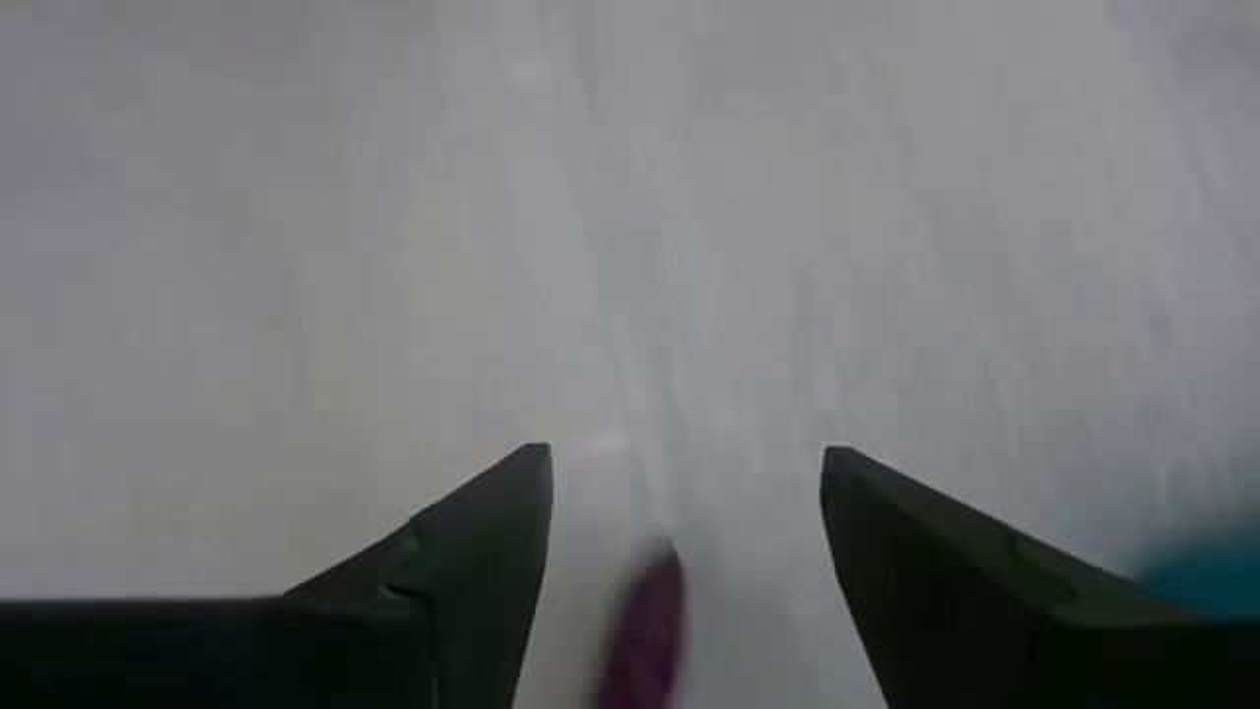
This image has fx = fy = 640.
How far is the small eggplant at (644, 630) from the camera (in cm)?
15.1
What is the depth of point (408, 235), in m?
0.177
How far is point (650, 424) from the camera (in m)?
0.167
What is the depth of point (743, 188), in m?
0.197
